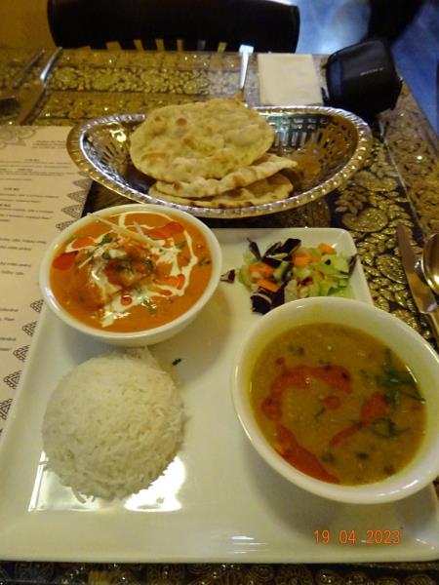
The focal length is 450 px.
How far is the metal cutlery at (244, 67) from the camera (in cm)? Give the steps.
Edge pixels: (248, 45), (238, 99)
Real span ≈ 7.9 cm
Span in the image = √((248 − 238)² + (99 − 45)²) = 55 px
Depth = focal length × real span ÷ span in the image = 450 × 7.9 ÷ 55 = 64.6 cm
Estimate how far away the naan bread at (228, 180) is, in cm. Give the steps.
Edge pixels: (164, 194), (296, 163)
Real span ≈ 13.1 cm
Span in the image = √((296 − 164)² + (194 − 163)²) = 136 px
Depth = focal length × real span ÷ span in the image = 450 × 13.1 ÷ 136 = 43.3 cm
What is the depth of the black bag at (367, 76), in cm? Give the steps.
Edge pixels: (367, 40), (367, 122)
Real span ≈ 9.8 cm
Span in the image = 122 − 40 = 82 px
Depth = focal length × real span ÷ span in the image = 450 × 9.8 ÷ 82 = 53.8 cm
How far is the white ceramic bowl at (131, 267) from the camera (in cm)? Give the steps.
Edge pixels: (39, 272), (221, 272)
Real span ≈ 13.0 cm
Span in the image = 221 − 39 = 182 px
Depth = focal length × real span ÷ span in the image = 450 × 13.0 ÷ 182 = 32.1 cm
